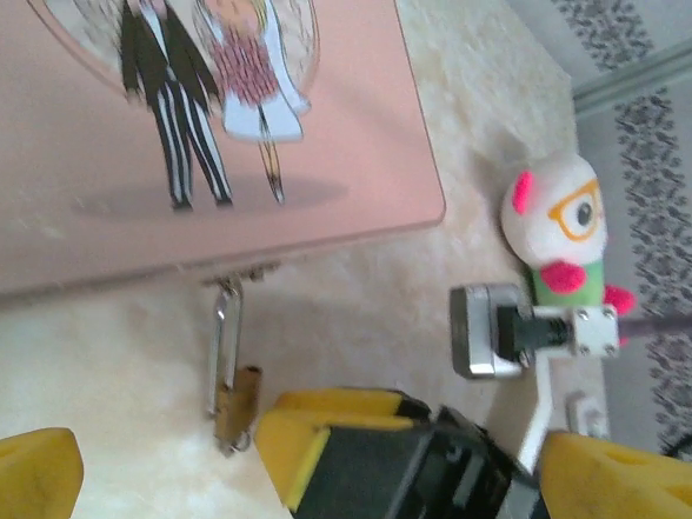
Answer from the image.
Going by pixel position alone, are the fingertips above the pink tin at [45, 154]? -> no
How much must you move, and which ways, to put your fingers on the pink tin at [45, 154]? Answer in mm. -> left by 66 millimetres / up by 51 millimetres / forward by 46 millimetres
